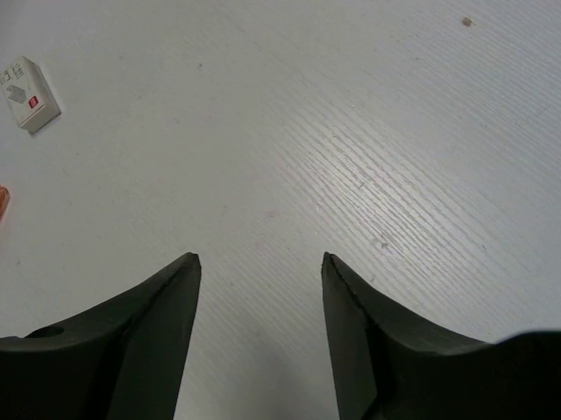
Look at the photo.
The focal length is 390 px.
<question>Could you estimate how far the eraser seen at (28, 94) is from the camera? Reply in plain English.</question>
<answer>Its depth is about 12 in.</answer>
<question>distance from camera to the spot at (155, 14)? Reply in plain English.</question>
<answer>12 in from the camera.</answer>
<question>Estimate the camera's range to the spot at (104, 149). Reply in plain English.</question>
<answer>I'd say 12 in.</answer>
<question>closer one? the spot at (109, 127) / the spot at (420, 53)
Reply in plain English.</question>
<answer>The spot at (420, 53) is nearer the lens.</answer>
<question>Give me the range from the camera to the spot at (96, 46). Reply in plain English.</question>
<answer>Roughly 13 in.</answer>
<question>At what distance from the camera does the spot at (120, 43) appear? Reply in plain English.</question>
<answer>Estimated at 13 in.</answer>
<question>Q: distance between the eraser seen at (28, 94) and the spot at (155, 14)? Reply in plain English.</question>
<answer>Straight line: 5 in.</answer>
